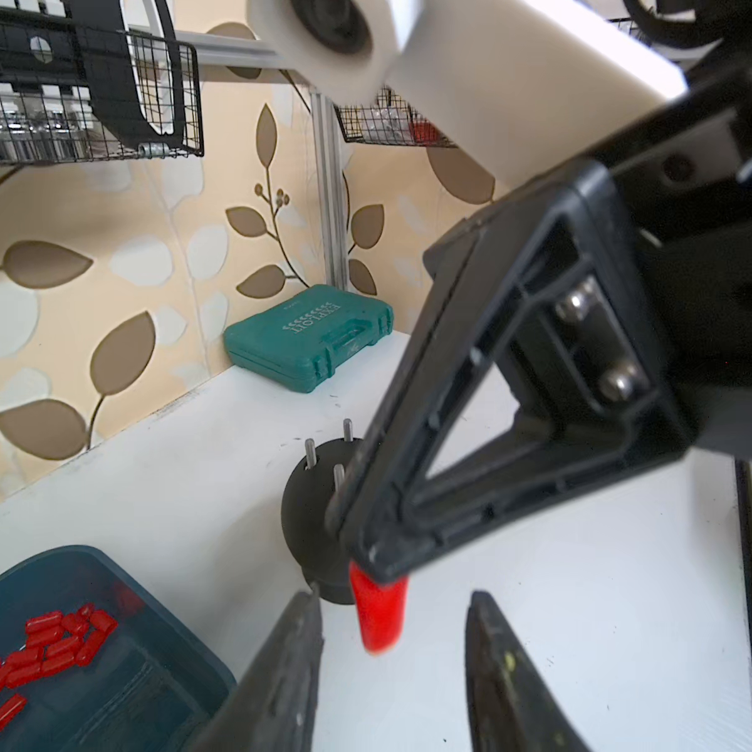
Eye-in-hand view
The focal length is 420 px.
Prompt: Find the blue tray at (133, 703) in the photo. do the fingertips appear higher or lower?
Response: higher

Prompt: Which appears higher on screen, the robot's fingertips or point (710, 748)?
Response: the robot's fingertips

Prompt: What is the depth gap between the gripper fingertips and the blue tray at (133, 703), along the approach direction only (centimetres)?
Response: 11.0 centimetres

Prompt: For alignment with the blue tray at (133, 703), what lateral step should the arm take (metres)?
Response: 0.192 metres to the left

